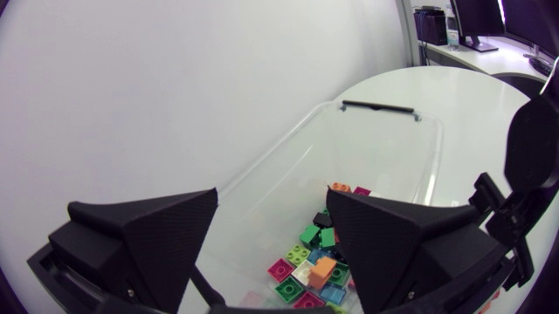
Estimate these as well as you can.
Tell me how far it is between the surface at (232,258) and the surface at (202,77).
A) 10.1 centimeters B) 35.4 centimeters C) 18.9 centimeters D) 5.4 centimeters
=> B
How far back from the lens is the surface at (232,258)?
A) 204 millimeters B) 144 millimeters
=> A
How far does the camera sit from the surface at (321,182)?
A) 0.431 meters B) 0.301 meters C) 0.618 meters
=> B
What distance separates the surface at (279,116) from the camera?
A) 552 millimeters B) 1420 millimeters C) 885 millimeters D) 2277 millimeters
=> A
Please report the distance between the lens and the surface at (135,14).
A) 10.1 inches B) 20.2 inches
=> A
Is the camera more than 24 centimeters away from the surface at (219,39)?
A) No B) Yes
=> B
